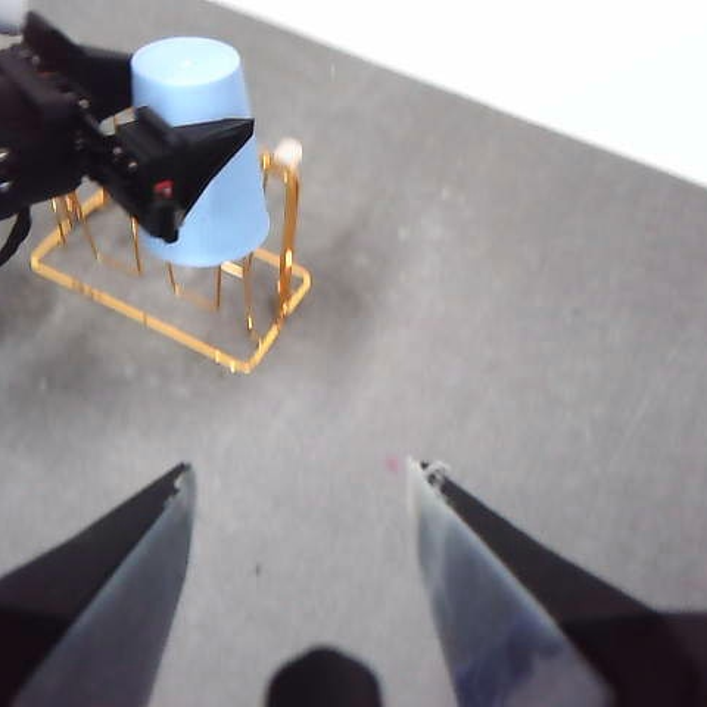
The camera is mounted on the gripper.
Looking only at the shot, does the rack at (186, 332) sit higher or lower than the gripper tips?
The rack at (186, 332) is higher in the shot.
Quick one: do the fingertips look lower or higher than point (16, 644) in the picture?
In the picture, the fingertips appear higher than point (16, 644).
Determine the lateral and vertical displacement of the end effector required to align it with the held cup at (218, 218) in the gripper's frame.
Move the gripper 2.3 in left and 0.1 in up.
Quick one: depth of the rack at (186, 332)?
About 22.3 in.
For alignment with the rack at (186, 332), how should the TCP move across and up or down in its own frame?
To line the gripper up with the rack at (186, 332) in its own frame, it should move 4.3 in left and 4.6 in down.
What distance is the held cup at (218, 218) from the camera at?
About 16.0 in.
